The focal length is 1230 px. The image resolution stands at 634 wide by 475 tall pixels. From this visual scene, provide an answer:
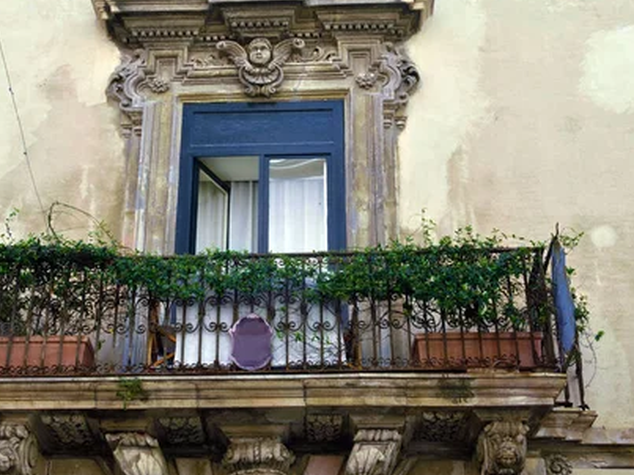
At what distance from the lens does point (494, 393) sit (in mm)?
7738

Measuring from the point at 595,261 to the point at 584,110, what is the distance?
1323 mm

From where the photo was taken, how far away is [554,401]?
7.88 meters

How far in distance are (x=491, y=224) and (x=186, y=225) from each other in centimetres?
230

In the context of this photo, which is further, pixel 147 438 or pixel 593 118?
pixel 593 118

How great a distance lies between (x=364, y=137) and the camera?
9.52 meters

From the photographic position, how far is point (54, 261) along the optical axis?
8285mm

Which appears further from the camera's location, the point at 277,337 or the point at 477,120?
the point at 477,120

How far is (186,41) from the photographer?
999 cm

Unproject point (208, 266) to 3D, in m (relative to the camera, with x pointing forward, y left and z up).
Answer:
(8.28, 0.73, -0.20)

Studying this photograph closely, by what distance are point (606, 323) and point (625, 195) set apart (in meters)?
1.06

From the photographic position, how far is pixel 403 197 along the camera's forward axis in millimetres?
9378

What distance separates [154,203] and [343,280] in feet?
6.16

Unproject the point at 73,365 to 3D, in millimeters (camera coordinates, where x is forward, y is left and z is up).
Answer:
(7928, 1580, -831)

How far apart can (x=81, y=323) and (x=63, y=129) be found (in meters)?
2.08

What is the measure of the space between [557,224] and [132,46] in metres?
3.74

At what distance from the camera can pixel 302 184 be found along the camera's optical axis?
9582mm

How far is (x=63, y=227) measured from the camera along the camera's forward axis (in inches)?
365

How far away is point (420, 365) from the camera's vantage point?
25.9ft

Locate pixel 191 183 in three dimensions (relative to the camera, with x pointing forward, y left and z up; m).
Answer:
(9.47, 0.97, 0.42)

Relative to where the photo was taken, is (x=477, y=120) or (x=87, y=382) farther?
(x=477, y=120)
